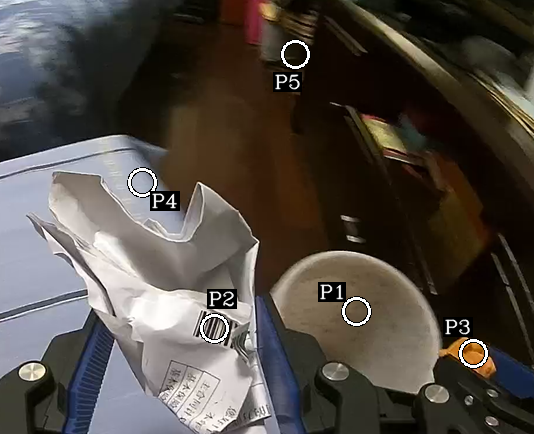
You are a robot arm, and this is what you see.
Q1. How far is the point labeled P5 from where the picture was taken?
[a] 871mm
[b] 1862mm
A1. b

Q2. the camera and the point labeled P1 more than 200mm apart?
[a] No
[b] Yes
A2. b

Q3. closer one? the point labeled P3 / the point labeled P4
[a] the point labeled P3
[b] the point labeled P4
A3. a

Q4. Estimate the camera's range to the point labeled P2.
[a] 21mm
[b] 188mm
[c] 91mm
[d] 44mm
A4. c

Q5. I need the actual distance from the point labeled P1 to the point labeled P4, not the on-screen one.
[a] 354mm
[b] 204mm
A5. a

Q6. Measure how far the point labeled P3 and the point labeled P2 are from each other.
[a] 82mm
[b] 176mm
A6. b

